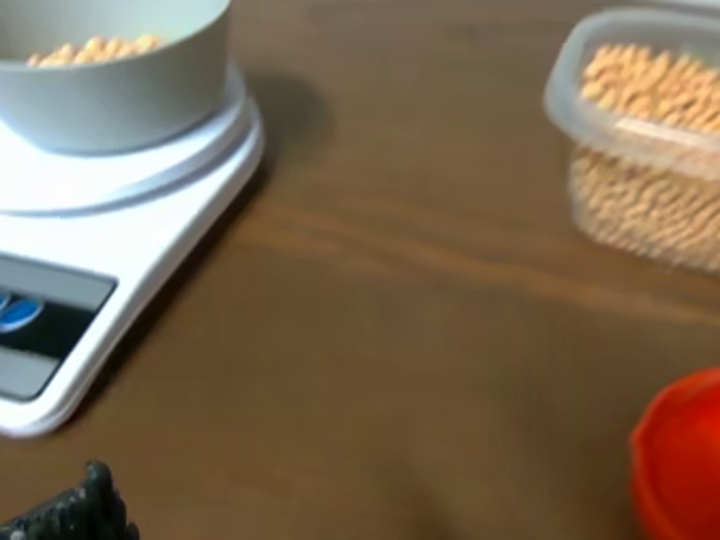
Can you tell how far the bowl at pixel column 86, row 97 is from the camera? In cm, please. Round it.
28 cm
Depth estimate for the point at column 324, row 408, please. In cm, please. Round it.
26 cm
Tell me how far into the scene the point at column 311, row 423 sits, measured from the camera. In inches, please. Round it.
10 in
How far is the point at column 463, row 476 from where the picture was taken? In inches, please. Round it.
9 in
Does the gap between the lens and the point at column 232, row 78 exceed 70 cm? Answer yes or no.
no
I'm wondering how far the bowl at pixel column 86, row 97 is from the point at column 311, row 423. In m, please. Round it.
0.15 m
